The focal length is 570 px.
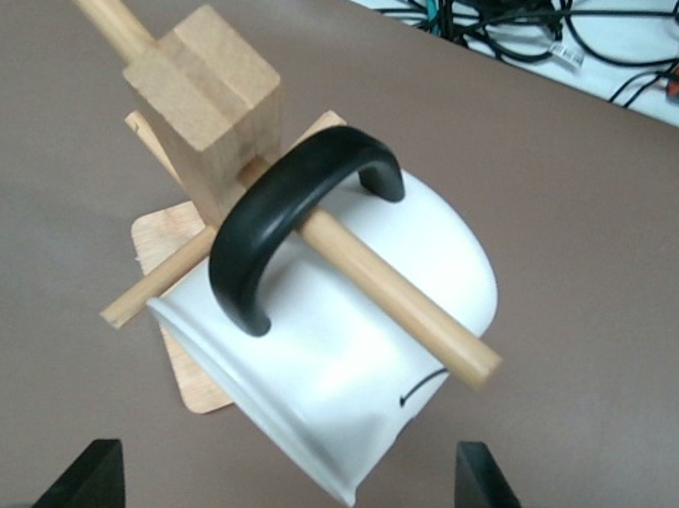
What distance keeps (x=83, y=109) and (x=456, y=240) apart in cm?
40.1

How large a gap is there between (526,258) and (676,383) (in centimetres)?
16.1

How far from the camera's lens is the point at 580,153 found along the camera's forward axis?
0.503m

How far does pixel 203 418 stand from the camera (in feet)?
1.408

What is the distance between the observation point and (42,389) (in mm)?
421

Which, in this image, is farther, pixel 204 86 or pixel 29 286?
pixel 29 286

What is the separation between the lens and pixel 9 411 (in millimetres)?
416

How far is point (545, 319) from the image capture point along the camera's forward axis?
18.57 inches

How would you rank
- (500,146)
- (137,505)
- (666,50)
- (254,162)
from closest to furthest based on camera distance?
(254,162)
(137,505)
(500,146)
(666,50)

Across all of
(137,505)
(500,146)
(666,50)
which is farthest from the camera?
(666,50)

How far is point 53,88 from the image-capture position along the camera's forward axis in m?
0.467

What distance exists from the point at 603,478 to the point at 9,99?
0.576 m

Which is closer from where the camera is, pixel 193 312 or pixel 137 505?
pixel 193 312

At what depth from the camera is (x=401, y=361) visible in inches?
6.49

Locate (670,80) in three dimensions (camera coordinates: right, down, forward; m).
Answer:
(0.308, -0.161, 0.530)

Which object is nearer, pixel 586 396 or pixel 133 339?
pixel 133 339

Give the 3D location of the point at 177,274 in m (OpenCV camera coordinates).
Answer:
(-0.064, 0.008, 0.221)

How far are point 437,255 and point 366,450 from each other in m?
0.062

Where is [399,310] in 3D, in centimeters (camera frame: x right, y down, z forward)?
(1.3, 1.3, 12.7)

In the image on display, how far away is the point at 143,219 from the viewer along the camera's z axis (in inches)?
17.49

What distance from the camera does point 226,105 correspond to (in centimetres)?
11.9

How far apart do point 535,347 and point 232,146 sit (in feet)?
1.307
